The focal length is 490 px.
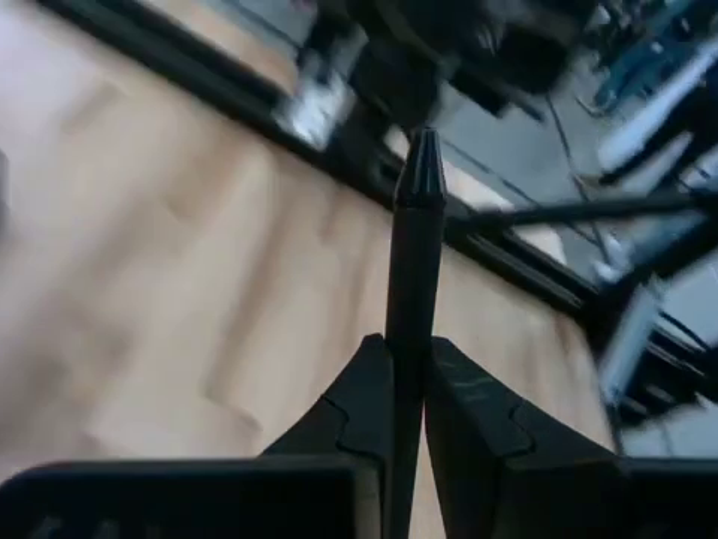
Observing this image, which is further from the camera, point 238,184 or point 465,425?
point 238,184

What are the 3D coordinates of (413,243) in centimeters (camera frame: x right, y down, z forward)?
(1.1, -0.5, 9.4)

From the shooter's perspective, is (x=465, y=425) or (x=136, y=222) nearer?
(x=465, y=425)

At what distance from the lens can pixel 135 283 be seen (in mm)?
316

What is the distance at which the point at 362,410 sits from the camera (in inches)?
2.77

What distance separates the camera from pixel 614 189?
290.5cm

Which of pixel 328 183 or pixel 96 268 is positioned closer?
pixel 96 268

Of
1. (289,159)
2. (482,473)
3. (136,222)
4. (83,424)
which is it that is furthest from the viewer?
(289,159)

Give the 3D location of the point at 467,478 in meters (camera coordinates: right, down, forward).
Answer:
(0.015, 0.029, 0.067)

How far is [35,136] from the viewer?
1.123 ft

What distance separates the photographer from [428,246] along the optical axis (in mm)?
95

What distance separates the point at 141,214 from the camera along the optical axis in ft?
1.149

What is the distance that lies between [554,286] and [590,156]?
9.576ft

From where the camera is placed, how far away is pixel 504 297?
54.9cm

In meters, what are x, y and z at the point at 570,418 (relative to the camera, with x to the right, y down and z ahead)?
(0.211, 0.148, 0.477)

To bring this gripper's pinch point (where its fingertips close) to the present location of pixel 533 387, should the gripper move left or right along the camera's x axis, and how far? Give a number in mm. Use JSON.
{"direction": "right", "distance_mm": 161}

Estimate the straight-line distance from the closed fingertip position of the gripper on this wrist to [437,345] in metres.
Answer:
0.012

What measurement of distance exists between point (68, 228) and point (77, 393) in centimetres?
11.5

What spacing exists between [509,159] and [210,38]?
242.5 centimetres

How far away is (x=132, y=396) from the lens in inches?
10.65

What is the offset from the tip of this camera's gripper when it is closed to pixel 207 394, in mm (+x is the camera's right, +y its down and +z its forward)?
(-103, 56, 185)

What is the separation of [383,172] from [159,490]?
0.507 metres

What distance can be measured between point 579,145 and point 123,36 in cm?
330.9

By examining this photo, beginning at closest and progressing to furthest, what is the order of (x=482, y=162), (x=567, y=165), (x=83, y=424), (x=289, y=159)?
(x=83, y=424) < (x=289, y=159) < (x=482, y=162) < (x=567, y=165)

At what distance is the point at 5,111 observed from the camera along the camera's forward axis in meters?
0.341

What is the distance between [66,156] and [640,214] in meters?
0.528

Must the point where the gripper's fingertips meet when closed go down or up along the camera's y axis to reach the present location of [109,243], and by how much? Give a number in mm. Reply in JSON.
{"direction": "up", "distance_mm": 37}
